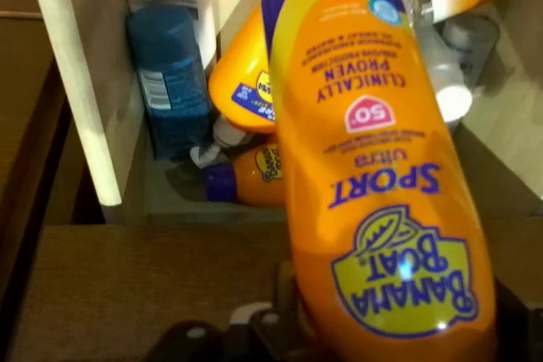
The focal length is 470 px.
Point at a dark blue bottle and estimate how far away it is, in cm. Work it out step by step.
Position in the image: (172, 76)
Edges: (140, 86), (204, 75)
Size in the image = sqrt((204 - 140)^2 + (86 - 75)^2) = 65 px
Actual size: about 4.8 cm
Depth = focal length * actual size / size in the image = 470 * 4.8 / 65 = 34.7 cm
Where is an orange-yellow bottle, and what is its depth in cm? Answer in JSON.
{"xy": [240, 80], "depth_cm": 35.1}
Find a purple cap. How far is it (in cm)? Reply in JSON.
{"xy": [221, 182], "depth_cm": 38.8}
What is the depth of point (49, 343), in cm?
21.2
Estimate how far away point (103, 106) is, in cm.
24.1
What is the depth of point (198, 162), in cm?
41.2
